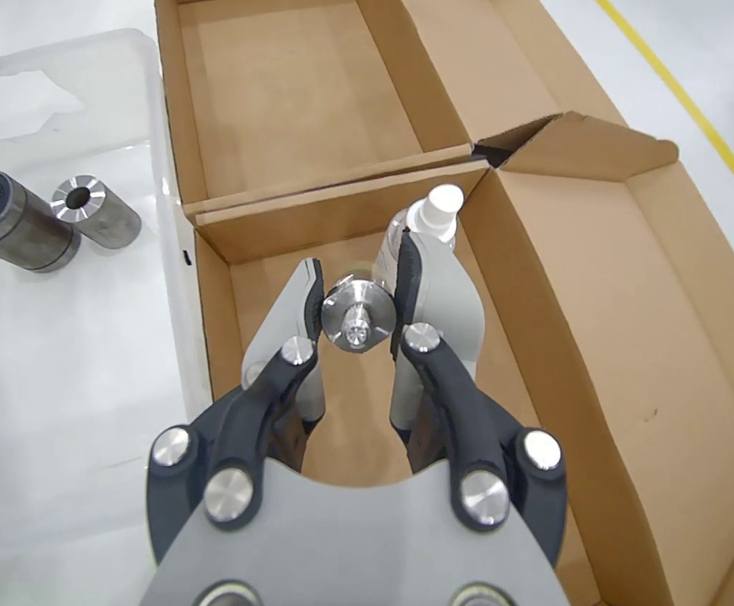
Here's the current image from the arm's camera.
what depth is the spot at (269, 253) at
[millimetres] 273
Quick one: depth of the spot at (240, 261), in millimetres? 272
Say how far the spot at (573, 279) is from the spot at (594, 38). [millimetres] 1750
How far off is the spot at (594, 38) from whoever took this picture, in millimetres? 1271
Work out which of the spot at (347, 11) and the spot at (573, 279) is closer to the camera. spot at (573, 279)
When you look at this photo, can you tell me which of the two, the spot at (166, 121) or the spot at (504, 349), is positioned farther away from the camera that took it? spot at (504, 349)
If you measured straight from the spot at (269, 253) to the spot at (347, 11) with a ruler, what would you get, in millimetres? 312
